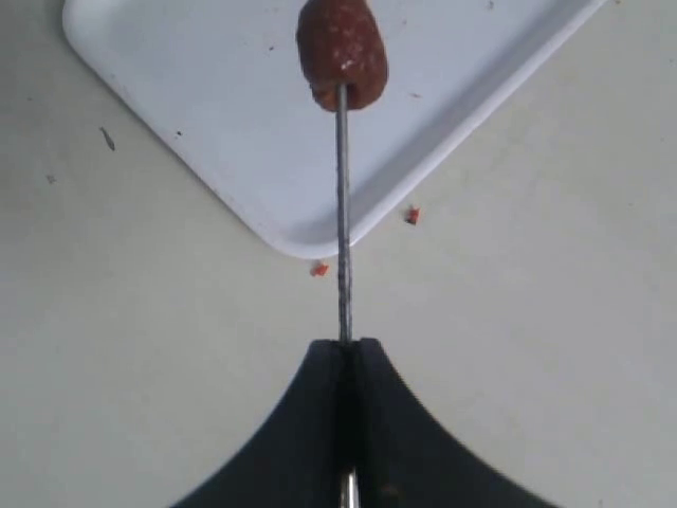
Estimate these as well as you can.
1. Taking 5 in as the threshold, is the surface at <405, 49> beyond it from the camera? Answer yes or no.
yes
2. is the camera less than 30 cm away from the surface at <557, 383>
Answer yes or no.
yes
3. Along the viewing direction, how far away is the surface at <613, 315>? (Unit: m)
0.236
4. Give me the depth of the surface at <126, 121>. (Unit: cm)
25.8
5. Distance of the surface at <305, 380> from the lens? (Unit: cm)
9.6
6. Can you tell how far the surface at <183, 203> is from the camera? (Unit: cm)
24.7
